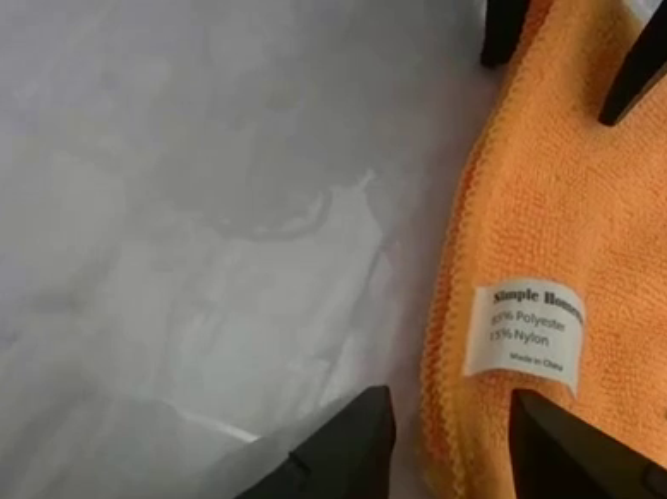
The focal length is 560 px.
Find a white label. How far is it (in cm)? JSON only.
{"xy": [534, 333], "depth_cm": 11.4}
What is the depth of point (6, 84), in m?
0.100
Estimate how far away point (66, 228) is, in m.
0.099
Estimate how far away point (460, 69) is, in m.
0.153
